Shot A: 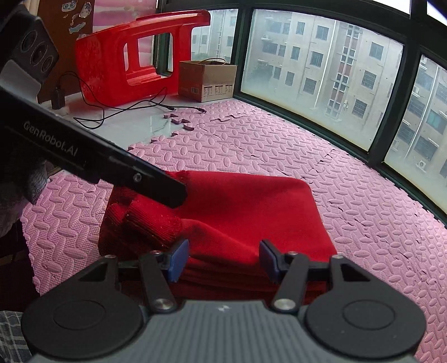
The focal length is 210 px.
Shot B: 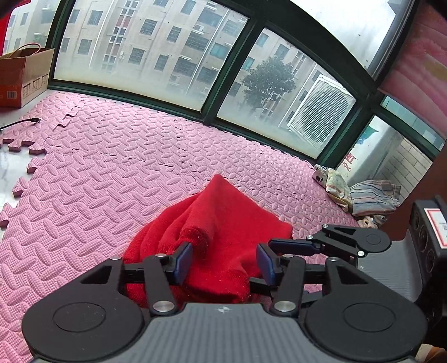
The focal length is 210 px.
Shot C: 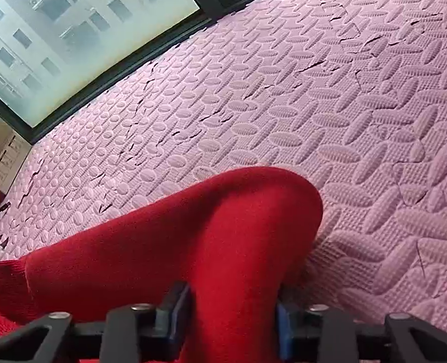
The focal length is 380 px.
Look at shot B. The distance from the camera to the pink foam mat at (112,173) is 299 millimetres.
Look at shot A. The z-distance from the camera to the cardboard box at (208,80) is 650 millimetres.
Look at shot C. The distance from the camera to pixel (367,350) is 82 millimetres.
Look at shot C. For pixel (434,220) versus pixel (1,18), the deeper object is pixel (1,18).
